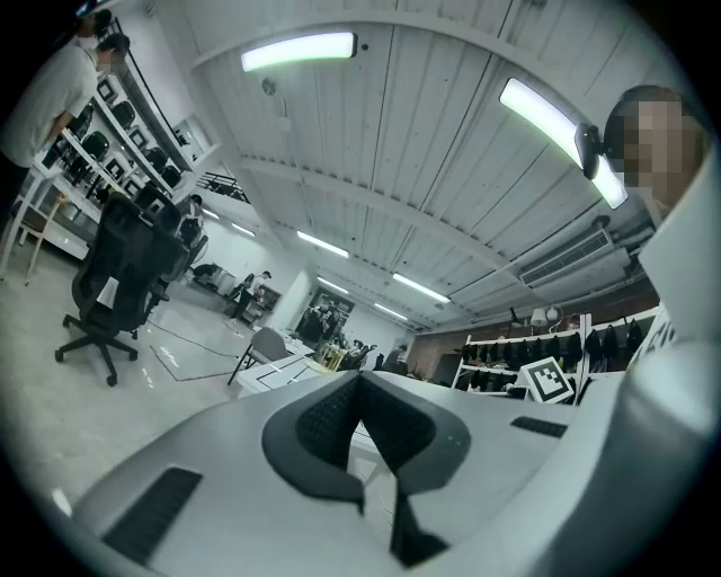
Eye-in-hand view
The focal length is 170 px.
viewer distance to the spot at pixel (234, 351) ... 7.6 ft.
distant one of the spot at pixel (443, 289), the spot at pixel (288, 265) ... The spot at pixel (288, 265).
depth at the spot at pixel (304, 202) ... 10.1 ft.
depth reading for the spot at pixel (381, 158) ... 5.7 ft.
